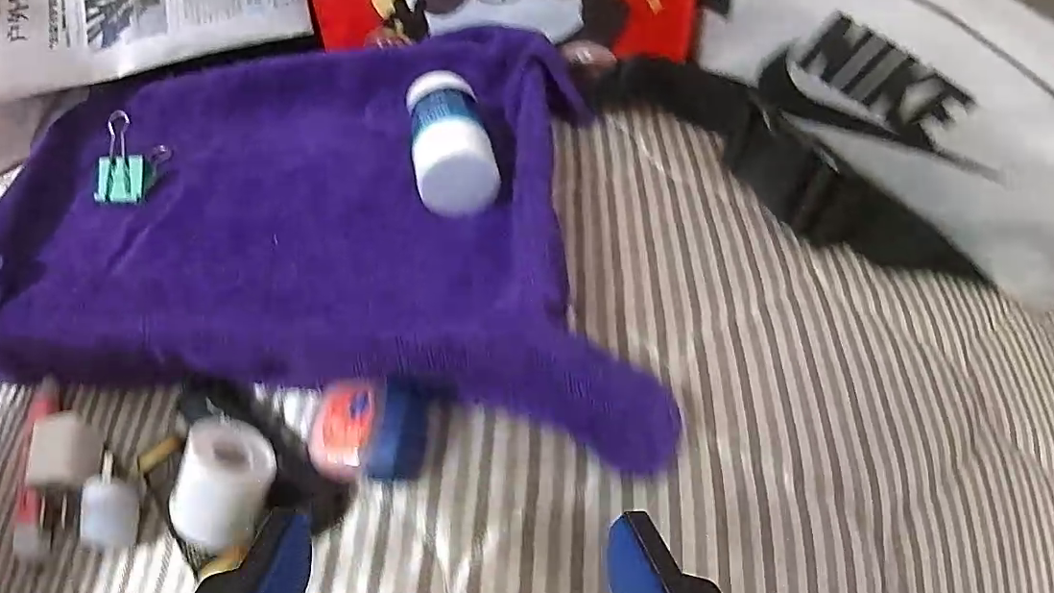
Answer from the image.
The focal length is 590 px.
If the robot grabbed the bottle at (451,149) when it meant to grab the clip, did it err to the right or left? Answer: right
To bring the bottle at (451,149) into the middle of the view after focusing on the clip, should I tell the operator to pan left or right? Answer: right
